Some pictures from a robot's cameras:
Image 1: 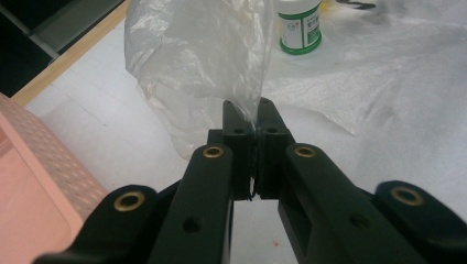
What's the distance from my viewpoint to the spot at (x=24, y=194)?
22.6 cm.

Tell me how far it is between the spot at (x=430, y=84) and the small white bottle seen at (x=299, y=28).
10.7 cm.

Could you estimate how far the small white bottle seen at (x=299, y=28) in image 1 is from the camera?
20.1 cm.

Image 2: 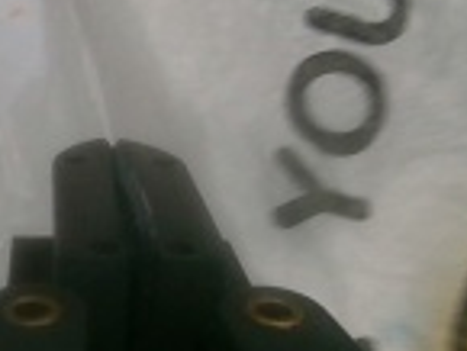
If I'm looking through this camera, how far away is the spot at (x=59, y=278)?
7.9 cm.

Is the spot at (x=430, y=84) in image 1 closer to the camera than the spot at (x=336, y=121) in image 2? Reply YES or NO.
YES.

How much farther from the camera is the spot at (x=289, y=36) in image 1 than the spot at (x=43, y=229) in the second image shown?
4.2 cm.

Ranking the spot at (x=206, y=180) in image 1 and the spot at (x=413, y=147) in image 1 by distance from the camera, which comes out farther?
The spot at (x=413, y=147) in image 1.

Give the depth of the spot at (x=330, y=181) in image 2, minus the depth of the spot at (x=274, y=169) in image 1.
12.3 cm.

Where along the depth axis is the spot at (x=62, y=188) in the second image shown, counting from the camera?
9.6 cm.

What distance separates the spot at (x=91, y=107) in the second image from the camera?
19.7 cm.

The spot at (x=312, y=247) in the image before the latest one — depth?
6.2 cm.

